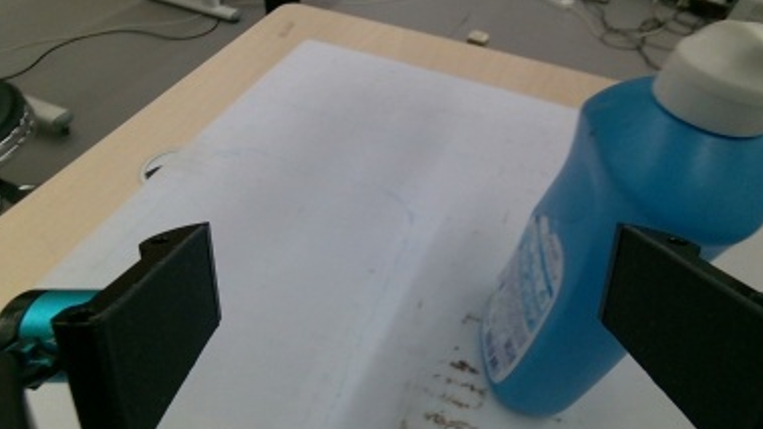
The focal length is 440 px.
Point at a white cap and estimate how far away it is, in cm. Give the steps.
Position in the image: (723, 87)
Edges: (724, 21), (724, 133)
Apparent size = 133 - 21 = 112 px
Physical size ≈ 3.2 cm
Distance = focal length × physical size / apparent size = 440 × 3.2 / 112 = 12.6 cm
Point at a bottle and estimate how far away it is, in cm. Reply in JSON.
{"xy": [667, 168], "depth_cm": 12.7}
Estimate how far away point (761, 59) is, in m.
0.111
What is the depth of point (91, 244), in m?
0.295
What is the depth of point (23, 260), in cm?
30.4
